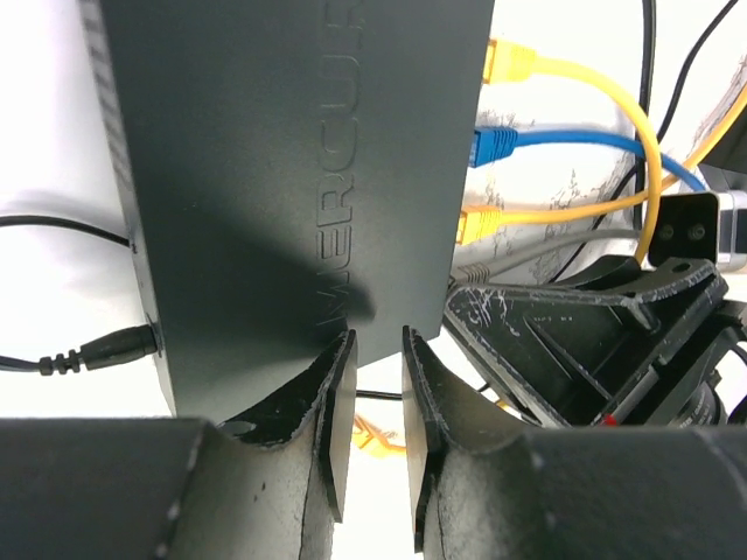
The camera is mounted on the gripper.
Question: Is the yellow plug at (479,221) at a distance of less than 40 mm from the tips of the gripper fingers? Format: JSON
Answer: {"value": false}

